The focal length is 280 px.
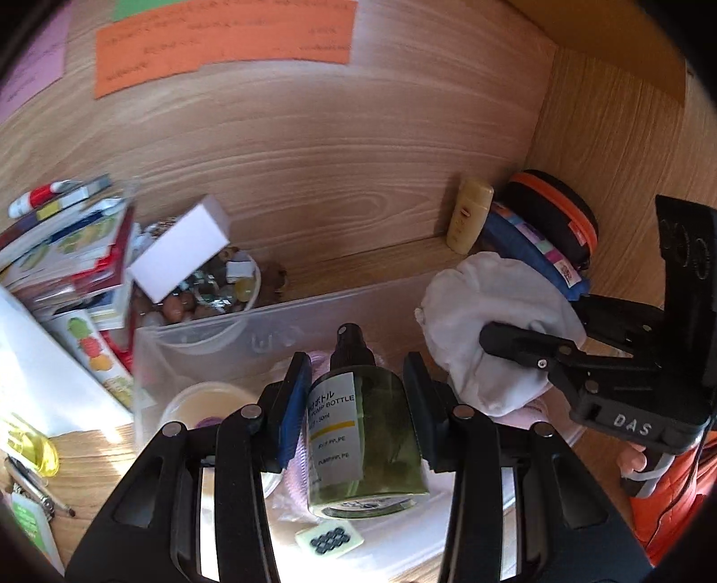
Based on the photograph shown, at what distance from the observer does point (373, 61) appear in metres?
0.177

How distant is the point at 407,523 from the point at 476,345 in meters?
0.129

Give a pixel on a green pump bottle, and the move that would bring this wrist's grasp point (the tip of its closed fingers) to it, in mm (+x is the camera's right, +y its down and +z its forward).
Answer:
[368, 430], offset (3, 8, -54)

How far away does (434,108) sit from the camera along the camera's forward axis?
235 mm

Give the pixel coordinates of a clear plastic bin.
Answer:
(201, 332)

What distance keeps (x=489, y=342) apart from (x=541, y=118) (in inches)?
15.16

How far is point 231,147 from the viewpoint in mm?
182

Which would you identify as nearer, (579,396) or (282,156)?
(579,396)

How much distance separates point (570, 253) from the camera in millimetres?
271

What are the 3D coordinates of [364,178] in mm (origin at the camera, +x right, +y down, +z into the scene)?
(5, -114, 263)

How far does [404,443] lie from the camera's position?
0.252 feet

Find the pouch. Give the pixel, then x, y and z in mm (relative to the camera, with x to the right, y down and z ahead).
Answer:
(493, 314), at (69, 12, 129)

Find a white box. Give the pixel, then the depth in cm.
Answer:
[179, 247], 14.7 cm

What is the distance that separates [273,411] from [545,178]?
0.395 m

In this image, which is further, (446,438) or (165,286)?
(165,286)

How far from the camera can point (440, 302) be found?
0.464ft

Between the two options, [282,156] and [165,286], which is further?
[282,156]

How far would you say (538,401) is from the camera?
141 millimetres

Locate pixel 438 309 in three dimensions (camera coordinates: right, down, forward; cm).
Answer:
(4.2, 1.0, 14.1)

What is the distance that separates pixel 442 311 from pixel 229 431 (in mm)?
113

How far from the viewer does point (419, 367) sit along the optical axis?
0.103 meters
